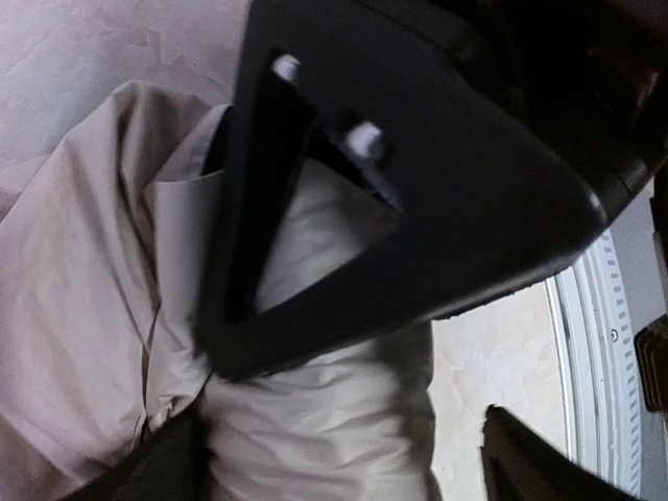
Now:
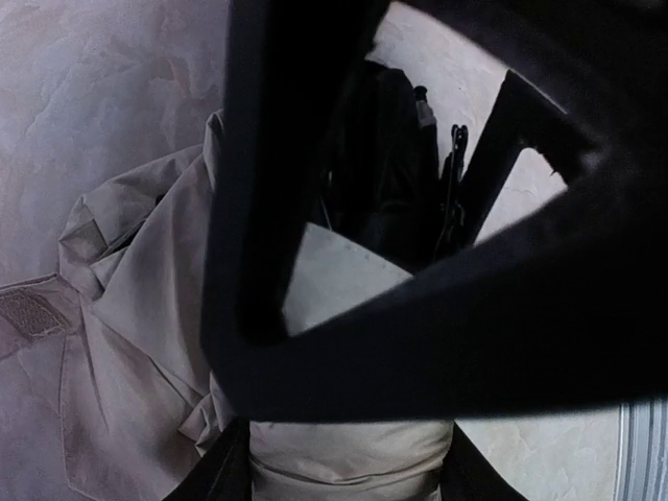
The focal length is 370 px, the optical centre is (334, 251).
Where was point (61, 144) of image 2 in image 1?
[37, 87]
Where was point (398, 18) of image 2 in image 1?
hidden
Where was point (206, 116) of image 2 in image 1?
[172, 78]
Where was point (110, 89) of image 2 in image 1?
[89, 47]
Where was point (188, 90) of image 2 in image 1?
[158, 56]
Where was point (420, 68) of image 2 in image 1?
hidden
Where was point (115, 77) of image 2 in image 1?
[95, 39]
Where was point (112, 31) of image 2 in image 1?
[97, 3]
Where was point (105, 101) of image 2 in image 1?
[84, 57]
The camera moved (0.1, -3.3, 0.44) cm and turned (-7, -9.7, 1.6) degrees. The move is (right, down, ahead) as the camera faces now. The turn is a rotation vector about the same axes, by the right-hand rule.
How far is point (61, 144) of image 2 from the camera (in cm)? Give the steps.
Same point in image 1: (37, 87)
Lens distortion: too large to triangulate
Estimated depth ≈ 10.2 cm
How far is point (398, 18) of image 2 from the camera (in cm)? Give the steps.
Same point in image 1: hidden, so can't triangulate
Estimated depth ≈ 15.6 cm
